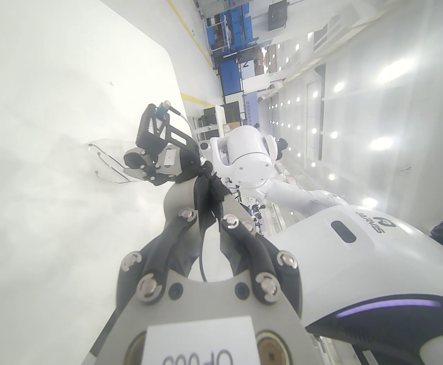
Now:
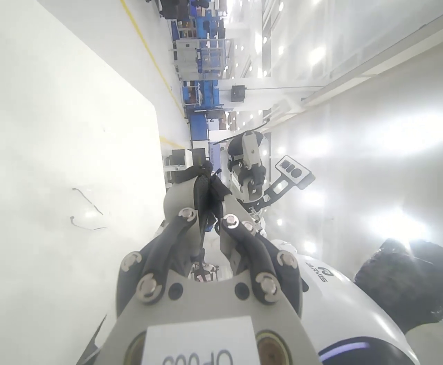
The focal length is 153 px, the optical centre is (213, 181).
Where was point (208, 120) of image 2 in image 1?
[241, 66]
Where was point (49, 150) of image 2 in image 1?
[54, 104]
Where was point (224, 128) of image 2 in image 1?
[261, 72]
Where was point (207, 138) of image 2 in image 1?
[241, 89]
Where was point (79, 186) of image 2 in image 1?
[97, 142]
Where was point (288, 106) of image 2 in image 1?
[355, 15]
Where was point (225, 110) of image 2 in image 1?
[261, 45]
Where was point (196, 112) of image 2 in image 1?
[225, 58]
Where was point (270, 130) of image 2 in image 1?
[324, 60]
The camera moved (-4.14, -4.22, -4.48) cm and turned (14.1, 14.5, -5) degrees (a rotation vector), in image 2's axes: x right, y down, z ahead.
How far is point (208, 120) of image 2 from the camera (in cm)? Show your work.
Same point in image 1: (241, 66)
Lens distortion: small
Corrected for the turn = (241, 66) rotated by (-14.1, -14.5, 5) degrees = (208, 119)
Shift in y = 119 - 120 = -1 px, too small to triangulate
Estimated depth ≈ 643.2 cm
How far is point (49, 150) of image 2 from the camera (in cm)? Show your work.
Same point in image 1: (54, 104)
Lens distortion: small
Corrected for the turn = (54, 104) rotated by (-14.1, -14.5, 5) degrees = (-17, 111)
Shift in x = -17 - 49 = -66 px
Pixels from centre = -17 - 213 = -230 px
Depth = (focal length * move right - pixels from centre * move ahead) / shift = (153 * (-4.14) - (-230) * (-4.48)) / (-66) = (-633.42 - 1030.4) / (-66) = -1663.82 / (-66) = 25.2 cm
